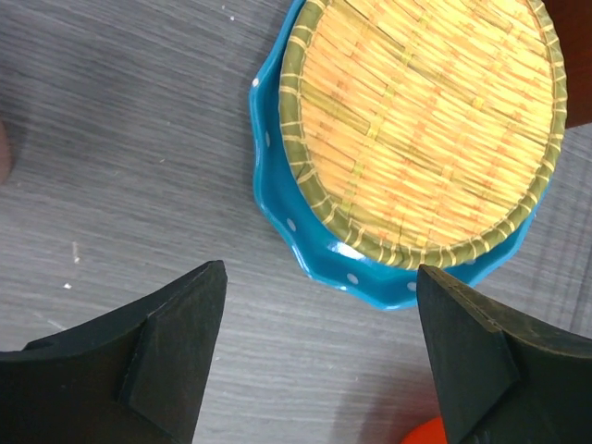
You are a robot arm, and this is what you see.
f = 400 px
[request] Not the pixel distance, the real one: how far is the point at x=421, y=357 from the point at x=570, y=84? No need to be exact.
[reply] about 21 cm
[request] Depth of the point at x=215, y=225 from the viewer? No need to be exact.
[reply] about 22 cm
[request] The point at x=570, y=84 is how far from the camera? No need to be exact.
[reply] about 25 cm
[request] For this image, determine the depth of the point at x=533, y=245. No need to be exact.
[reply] about 28 cm
